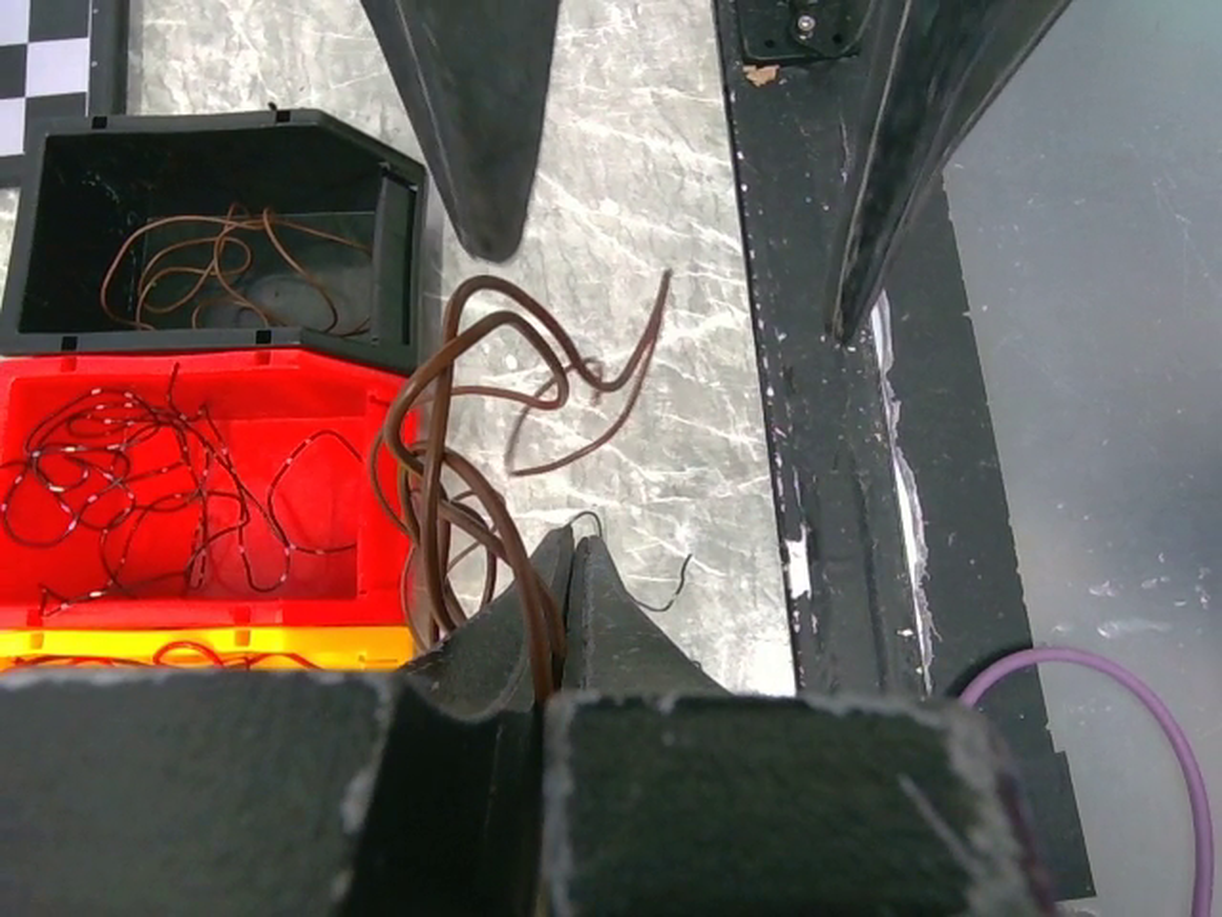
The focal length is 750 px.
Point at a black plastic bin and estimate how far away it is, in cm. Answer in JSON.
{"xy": [104, 176], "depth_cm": 38.5}
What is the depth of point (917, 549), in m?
0.383
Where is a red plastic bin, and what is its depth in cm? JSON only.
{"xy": [270, 400], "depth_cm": 37.1}
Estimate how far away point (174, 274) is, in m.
0.421
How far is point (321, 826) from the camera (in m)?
0.030
